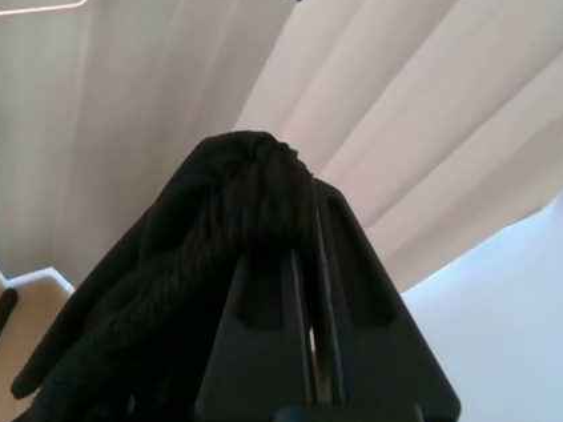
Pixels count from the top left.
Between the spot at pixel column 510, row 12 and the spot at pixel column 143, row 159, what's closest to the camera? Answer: spot at pixel column 510, row 12
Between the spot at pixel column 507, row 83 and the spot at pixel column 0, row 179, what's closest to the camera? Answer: spot at pixel column 507, row 83
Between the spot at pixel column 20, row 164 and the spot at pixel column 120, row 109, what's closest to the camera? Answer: spot at pixel column 120, row 109
